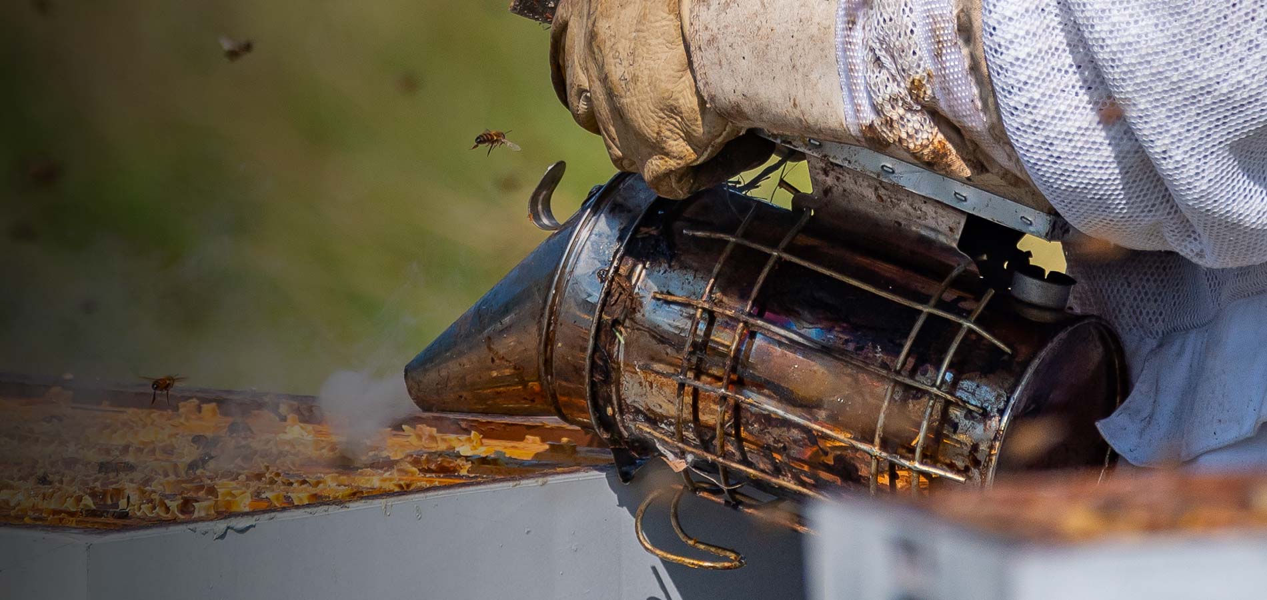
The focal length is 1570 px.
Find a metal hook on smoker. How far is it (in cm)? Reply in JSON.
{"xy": [684, 538], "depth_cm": 61.3}
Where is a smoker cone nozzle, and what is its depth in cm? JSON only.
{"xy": [526, 319], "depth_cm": 60.3}
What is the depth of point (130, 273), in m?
0.79
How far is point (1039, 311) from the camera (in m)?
0.51
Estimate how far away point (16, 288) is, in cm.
76.6
